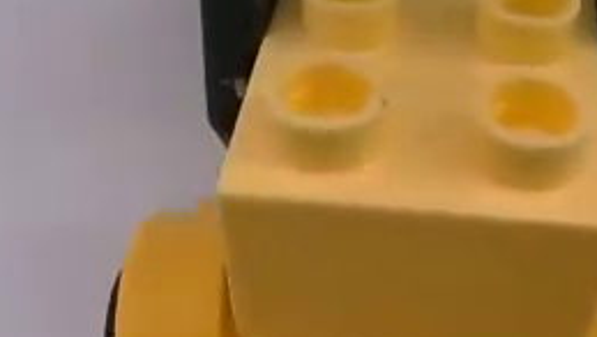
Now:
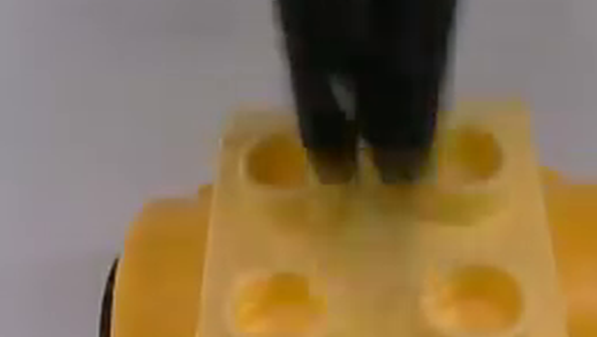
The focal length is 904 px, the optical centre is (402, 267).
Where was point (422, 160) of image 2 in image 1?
moved
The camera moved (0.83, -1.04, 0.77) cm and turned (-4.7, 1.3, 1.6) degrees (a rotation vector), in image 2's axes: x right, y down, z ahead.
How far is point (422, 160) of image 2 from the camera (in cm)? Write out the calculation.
Match in image 1: it moved, so can't triangulate
Estimated depth ≈ 8.1 cm
